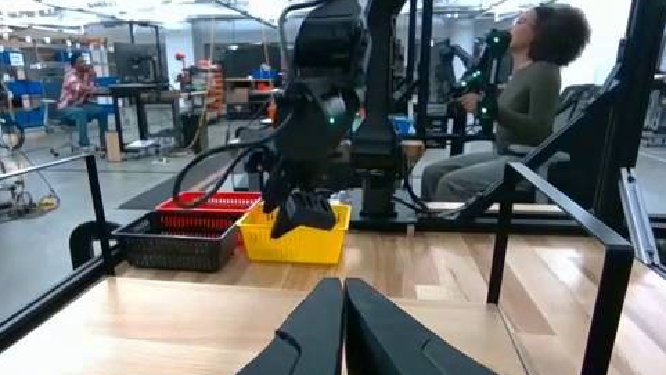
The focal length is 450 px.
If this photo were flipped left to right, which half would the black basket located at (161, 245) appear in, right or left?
right
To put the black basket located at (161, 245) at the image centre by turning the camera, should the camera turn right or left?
left
